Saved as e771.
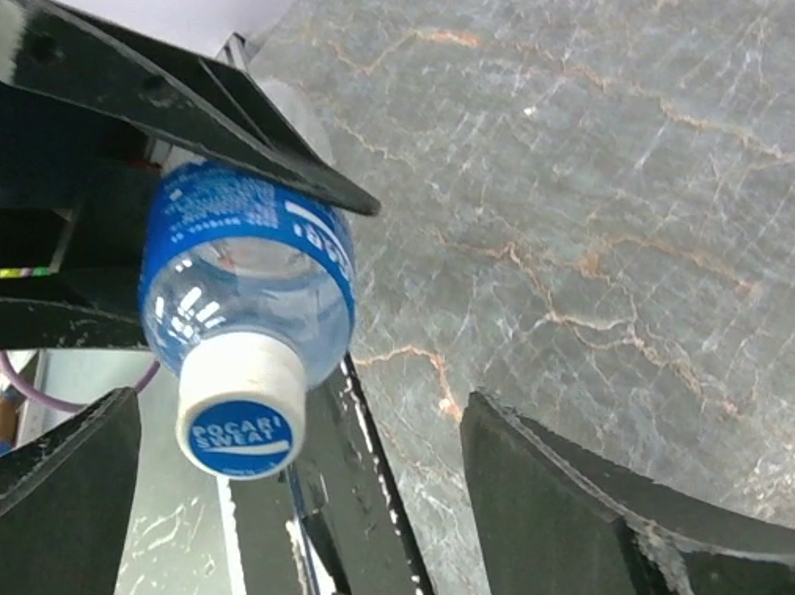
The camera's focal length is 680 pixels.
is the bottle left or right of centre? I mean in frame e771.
left
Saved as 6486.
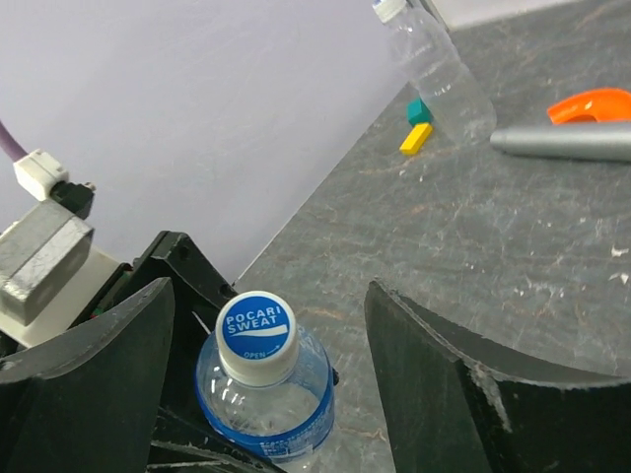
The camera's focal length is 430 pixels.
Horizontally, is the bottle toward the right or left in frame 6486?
right
